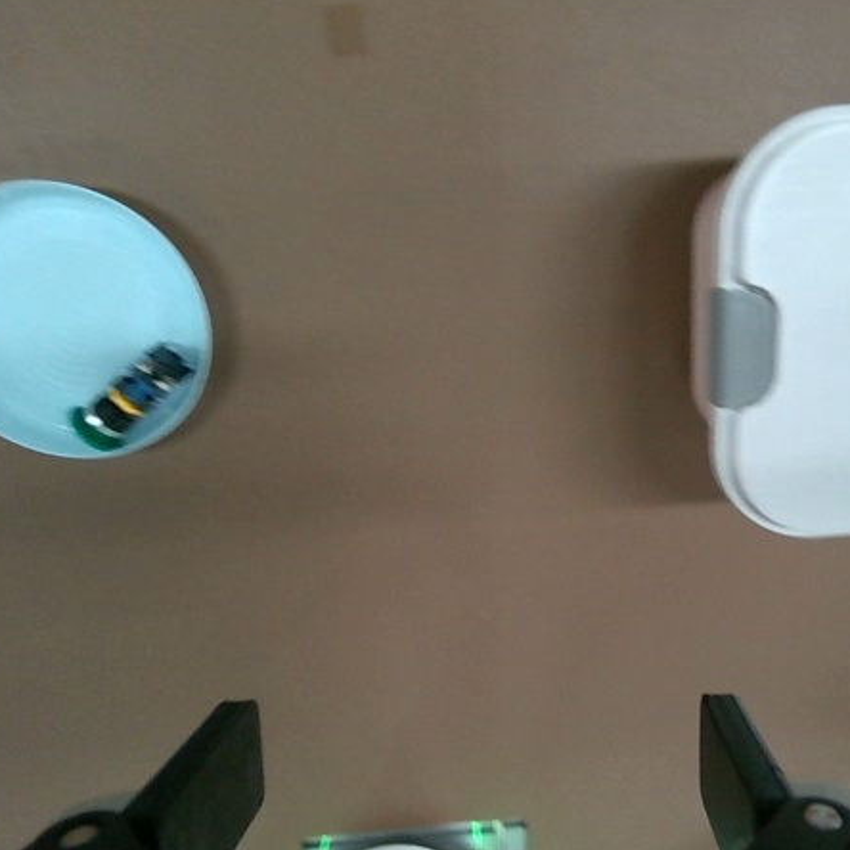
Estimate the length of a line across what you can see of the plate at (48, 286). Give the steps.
True size ~ 18.4 cm
Edges: (63, 184), (63, 456)
Apparent size = 456 - 184 = 272 px
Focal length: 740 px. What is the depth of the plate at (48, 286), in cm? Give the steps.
Depth = focal length * true size / apparent size = 740 * 18.4 / 272 = 50.1 cm
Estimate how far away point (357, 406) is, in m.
0.544
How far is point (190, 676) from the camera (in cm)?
59.8
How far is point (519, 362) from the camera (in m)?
0.546
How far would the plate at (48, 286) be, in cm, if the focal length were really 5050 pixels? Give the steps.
Depth = focal length * true size / apparent size = 5050 * 18.4 / 272 = 341.6 cm
